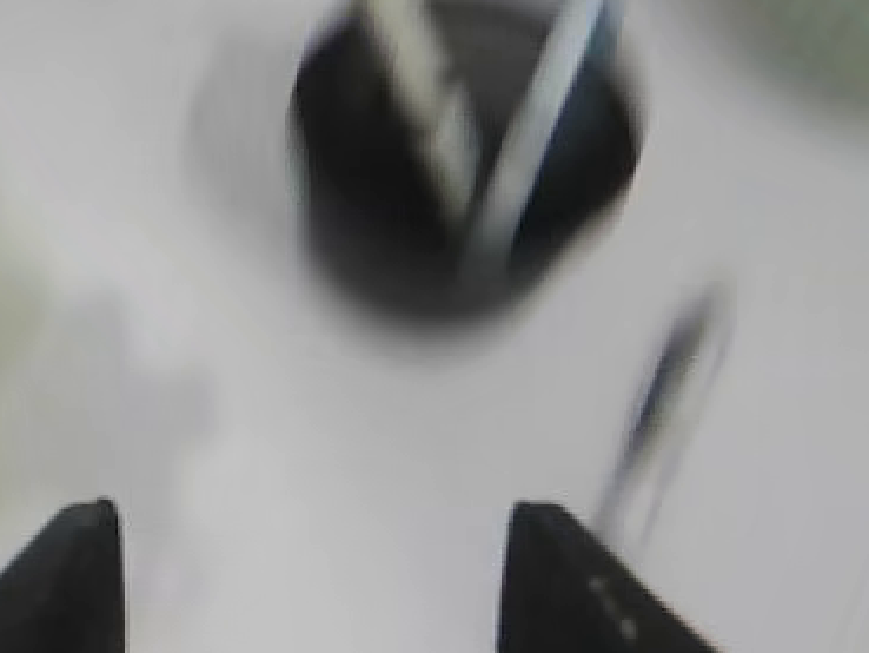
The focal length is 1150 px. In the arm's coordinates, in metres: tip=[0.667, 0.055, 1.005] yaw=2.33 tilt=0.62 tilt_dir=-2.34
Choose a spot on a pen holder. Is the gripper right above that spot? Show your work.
Pen holder: at (382, 236)
Where the gripper would land: (319, 578)
Gap right in the image ≈ 0.016 m
Gap up in the image ≈ 0.078 m
Image right, in the arm's axes = (cos(yaw), sin(yaw)) = (cos(2.33), sin(2.33)) = (-0.688, 0.725)
Image up, in the arm's axes = (-sin(yaw), cos(yaw)) = (-0.725, -0.688)
Move = gap right × image right + gap up × image up = 0.016 × (-0.688, 0.725) + 0.078 × (-0.725, -0.688) = (-0.068, -0.042) m
Target = tip + move = (0.667, 0.055) + (-0.068, -0.042) = (0.599, 0.013) m
Length of the move = √((-0.068)² + (-0.042)²) = 0.080 m
Lined up (within 0.02 m)? 0.080 ≥ 0.02, so no
